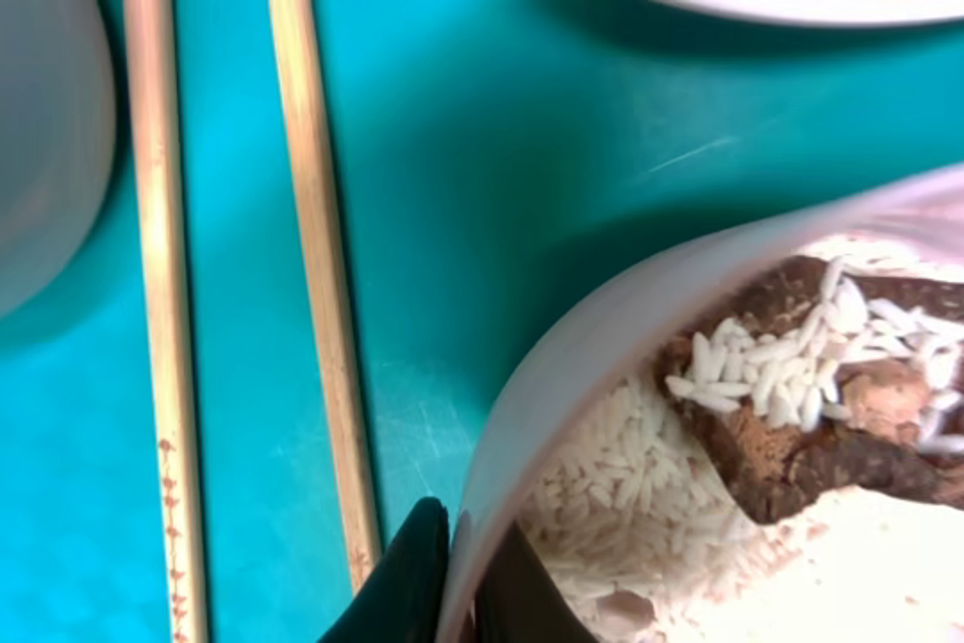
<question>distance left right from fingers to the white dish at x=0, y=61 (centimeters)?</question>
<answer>6.2 centimeters left to line up with the white dish at x=0, y=61.</answer>
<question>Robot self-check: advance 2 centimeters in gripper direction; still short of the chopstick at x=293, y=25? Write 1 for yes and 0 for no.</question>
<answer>1</answer>
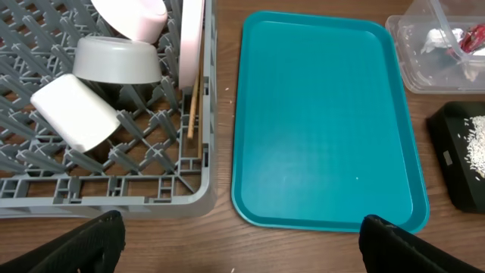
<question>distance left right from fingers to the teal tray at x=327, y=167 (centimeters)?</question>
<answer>13.7 centimeters right to line up with the teal tray at x=327, y=167.</answer>
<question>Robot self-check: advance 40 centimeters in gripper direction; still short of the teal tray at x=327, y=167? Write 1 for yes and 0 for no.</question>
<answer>0</answer>
